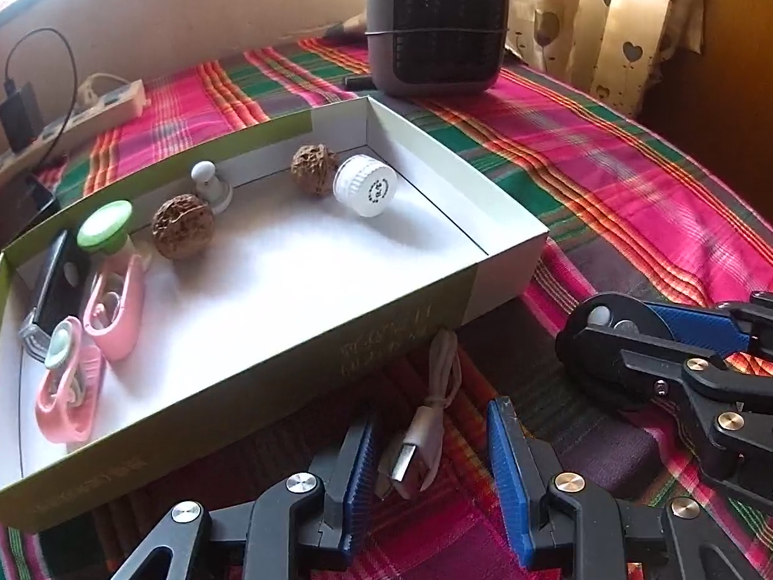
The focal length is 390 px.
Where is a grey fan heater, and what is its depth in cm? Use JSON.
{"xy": [438, 30], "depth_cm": 24.8}
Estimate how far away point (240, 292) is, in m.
0.152
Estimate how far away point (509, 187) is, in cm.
21.9
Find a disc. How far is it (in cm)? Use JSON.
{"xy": [617, 308], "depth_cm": 13.9}
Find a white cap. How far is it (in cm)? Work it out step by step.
Pixel: (365, 189)
Edge pixels: (351, 211), (377, 159)
Size in the image = √((377 - 351)² + (211 - 159)²) = 58 px
Actual size ≈ 2.7 cm
Distance = focal length × actual size / size in the image = 390 × 2.7 / 58 = 18.2 cm
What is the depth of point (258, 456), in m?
0.113
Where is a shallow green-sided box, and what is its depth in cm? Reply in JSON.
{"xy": [498, 271], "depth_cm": 14.1}
